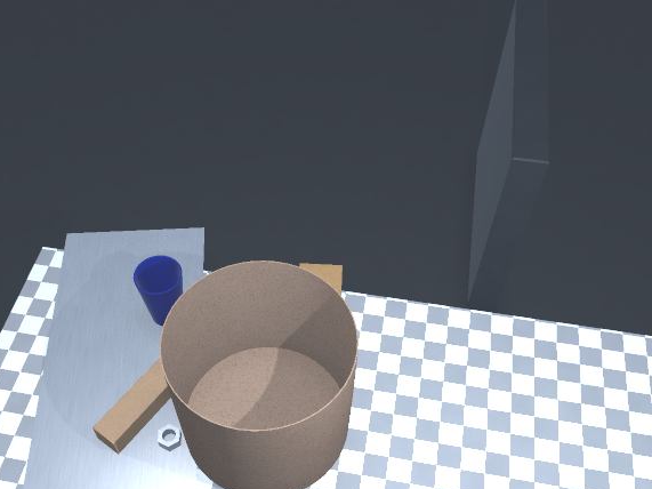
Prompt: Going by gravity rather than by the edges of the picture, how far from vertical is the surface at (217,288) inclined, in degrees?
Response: 0°

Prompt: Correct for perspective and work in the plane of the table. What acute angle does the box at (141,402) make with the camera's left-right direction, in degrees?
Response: 55°

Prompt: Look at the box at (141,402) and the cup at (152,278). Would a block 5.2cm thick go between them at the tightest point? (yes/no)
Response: yes

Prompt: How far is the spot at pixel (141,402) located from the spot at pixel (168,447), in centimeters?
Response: 7.8cm

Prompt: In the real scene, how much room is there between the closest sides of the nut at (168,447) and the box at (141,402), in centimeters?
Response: 2.8cm

